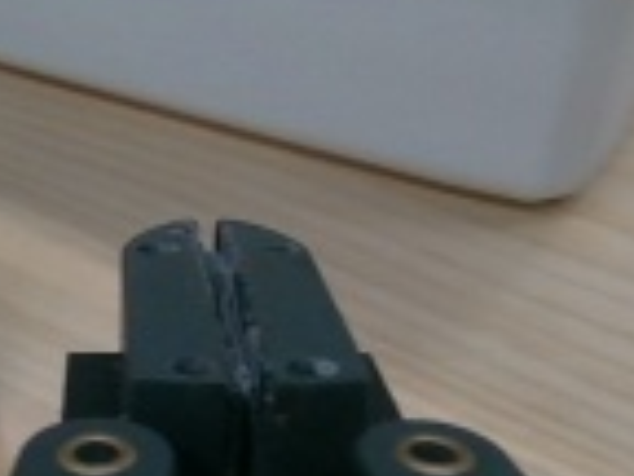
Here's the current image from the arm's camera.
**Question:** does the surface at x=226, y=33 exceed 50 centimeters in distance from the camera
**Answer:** nope

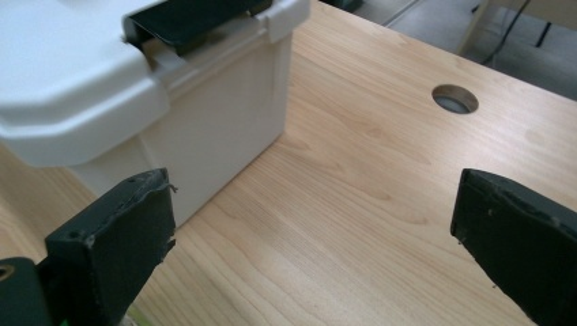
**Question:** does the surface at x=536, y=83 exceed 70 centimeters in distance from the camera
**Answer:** yep

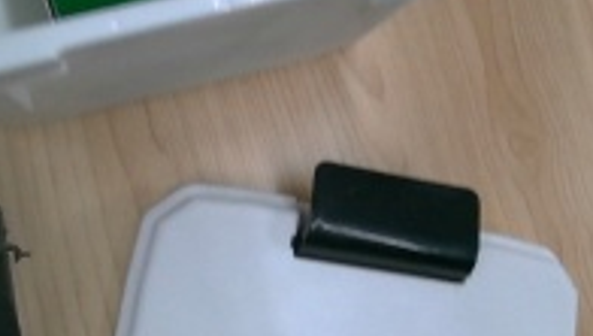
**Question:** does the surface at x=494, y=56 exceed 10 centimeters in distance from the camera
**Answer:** yep

